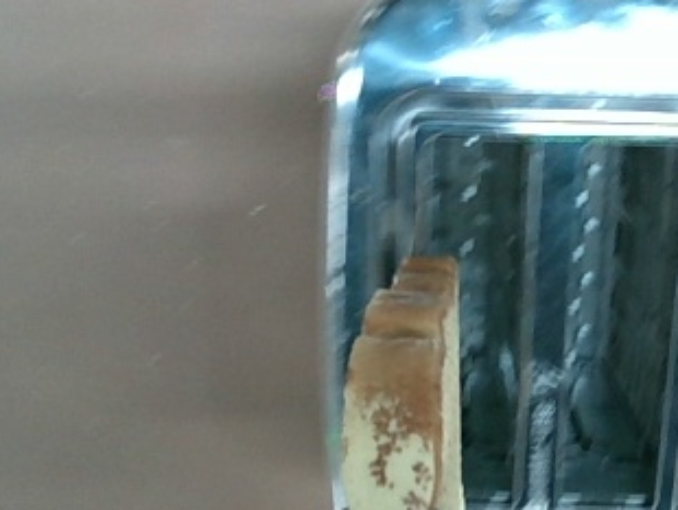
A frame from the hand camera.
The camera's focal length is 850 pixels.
What's the z-distance of point <250, 366> from the camera? Answer in a sentence.
I'd estimate 50.3 centimetres.

Point <250, 366> is how far from point <591, 338>? Tell me briefly.
Close to 20.5 centimetres.

What's the straight distance from point <180, 51> over to point <652, 432>? Tell me briefly.
Estimated: 30.6 centimetres.

Which is the far one, point <92, 228> or point <674, 66>? Answer in a sentence.
Point <92, 228> is further away.

Estimate how far from the lens point <591, 338> is. Answer in a sentence.
It's 38.9 centimetres away.

